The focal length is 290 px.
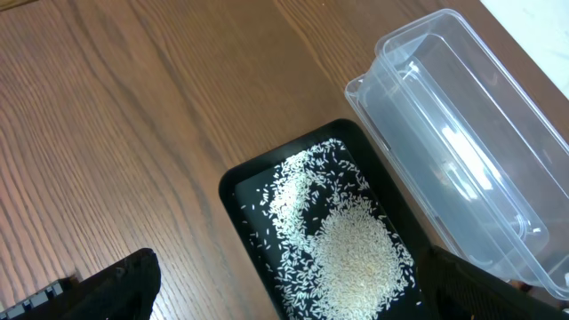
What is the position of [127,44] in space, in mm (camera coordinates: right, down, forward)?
(-217, -159, 388)

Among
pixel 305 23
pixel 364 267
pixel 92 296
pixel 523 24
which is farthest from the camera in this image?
pixel 523 24

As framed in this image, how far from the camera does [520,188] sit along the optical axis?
39.0 cm

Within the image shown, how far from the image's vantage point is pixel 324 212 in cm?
35.7

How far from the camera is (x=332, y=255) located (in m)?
0.343

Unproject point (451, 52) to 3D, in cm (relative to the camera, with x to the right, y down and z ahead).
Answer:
(21.6, -14.3, 37.6)

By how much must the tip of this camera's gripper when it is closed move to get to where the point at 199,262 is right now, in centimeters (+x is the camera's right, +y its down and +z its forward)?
(-9.7, 8.0, 22.6)

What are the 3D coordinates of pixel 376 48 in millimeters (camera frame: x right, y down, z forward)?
(102, -128, 328)

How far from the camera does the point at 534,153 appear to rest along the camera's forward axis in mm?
351

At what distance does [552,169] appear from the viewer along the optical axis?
343 millimetres

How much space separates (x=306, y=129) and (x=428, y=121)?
0.150m

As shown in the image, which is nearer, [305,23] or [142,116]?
[142,116]

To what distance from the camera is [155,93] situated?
373 millimetres

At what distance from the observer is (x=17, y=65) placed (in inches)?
14.08

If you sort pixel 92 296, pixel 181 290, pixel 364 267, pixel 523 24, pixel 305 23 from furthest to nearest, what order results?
pixel 523 24 > pixel 305 23 > pixel 364 267 > pixel 181 290 > pixel 92 296

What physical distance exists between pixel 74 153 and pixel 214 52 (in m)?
0.218

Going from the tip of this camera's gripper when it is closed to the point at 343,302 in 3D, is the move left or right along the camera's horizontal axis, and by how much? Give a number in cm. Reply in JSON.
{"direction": "right", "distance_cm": 6.6}

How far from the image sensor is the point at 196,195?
1.125 feet

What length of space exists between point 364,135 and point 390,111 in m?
0.045

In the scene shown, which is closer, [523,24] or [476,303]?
[476,303]

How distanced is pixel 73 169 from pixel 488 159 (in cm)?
54.1

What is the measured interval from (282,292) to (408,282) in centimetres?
15.4

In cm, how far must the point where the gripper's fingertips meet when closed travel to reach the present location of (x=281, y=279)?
25.4

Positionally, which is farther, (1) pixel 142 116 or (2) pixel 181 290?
(1) pixel 142 116

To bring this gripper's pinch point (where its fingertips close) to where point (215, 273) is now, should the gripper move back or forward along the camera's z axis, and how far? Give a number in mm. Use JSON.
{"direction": "forward", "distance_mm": 226}

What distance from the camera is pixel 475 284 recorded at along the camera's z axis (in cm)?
6.8

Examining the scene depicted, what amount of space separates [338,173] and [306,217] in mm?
71
